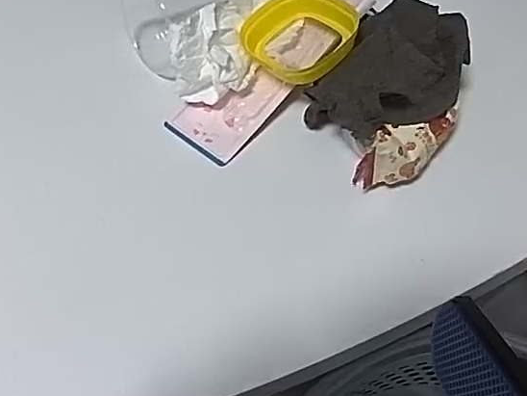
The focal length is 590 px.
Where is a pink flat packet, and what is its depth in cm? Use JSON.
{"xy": [245, 116], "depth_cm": 38.4}
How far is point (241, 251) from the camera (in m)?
0.331
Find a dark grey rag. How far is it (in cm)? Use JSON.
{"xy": [399, 63], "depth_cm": 34.3}
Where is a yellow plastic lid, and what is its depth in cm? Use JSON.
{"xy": [300, 45], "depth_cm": 40.0}
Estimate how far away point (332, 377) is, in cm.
34.5
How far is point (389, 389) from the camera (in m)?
0.413
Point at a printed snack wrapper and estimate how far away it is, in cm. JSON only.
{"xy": [404, 149], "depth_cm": 33.7}
